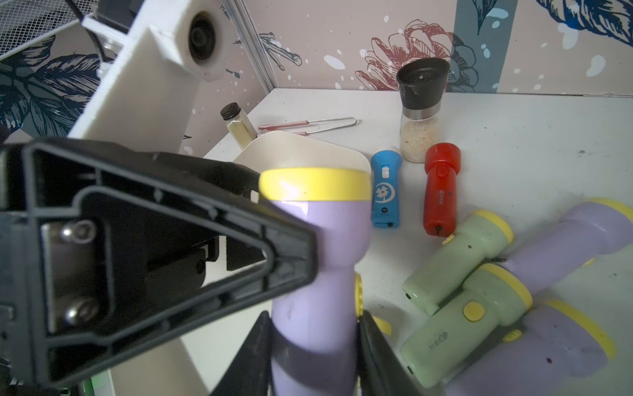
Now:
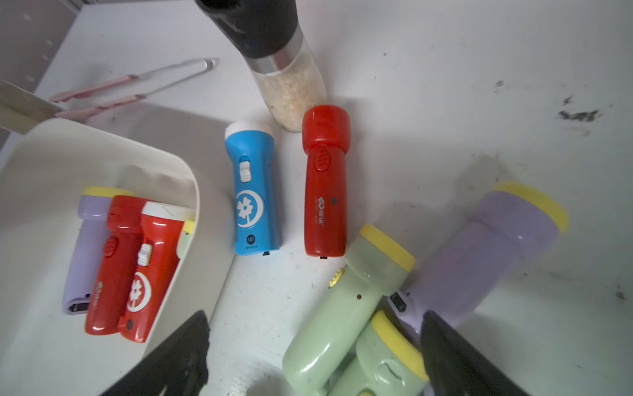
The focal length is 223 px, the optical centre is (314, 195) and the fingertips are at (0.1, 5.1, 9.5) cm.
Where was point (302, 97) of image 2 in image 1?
[430, 137]
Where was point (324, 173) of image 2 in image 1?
[444, 178]
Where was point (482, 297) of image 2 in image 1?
[572, 265]
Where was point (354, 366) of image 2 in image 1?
[463, 295]
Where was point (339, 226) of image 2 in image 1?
[452, 211]
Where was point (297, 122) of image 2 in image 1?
[421, 154]
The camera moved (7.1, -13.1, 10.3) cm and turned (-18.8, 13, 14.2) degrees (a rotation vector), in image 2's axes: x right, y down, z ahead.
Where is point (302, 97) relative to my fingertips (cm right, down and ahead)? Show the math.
Match in image 1: (430, 137)
Lens distortion: small
Corrected for the turn = (430, 137) rotated by (18.8, -13, -14.2) degrees = (357, 33)
Shift in y = 33 − 97 = -64 px
Pixels from centre = 33 − 195 = -162 px
Depth = (focal length × move down − pixels from centre × move ahead) ÷ shift = (223 × (-13.1) − (-162) × 10.3) ÷ (-64) = (-2921.3 − (-1668.6)) ÷ (-64) = -1252.7 ÷ (-64) = 19.6 cm
Right of the camera ≈ -1.1 cm
Down from the camera ≈ -8.0 cm
From the fingertips = (right, down, depth) − fingertips = (-1.1, -8.0, 19.6) − (0.1, 5.1, 9.5) = (-1.2, -13.1, 10.1) cm
Would closing now pinch that exact spot? no
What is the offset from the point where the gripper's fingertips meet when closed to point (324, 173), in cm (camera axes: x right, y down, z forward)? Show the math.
Match in image 1: (444, 178)
Lens distortion: small
Corrected for the turn = (444, 178) rotated by (18.8, -13, -14.2) degrees = (376, 79)
Shift in y = 79 − 173 = -94 px
Pixels from centre = 79 − 195 = -116 px
Depth = (focal length × move down − pixels from centre × move ahead) ÷ shift = (223 × (-13.1) − (-116) × 10.3) ÷ (-94) = (-2921.3 − (-1194.8)) ÷ (-94) = -1726.5 ÷ (-94) = 18.4 cm
Right of the camera = (x − centre x) × depth ÷ focal length = (324 − 314) × 18.4 ÷ 223 = 0.8 cm
Down from the camera = (y − centre y) × depth ÷ focal length = (173 − 195) × 18.4 ÷ 223 = -1.8 cm
From the fingertips = (right, down, depth) − fingertips = (0.8, -1.8, 18.4) − (0.1, 5.1, 9.5) = (0.7, -6.9, 8.9) cm
Would closing now pinch that exact spot? no
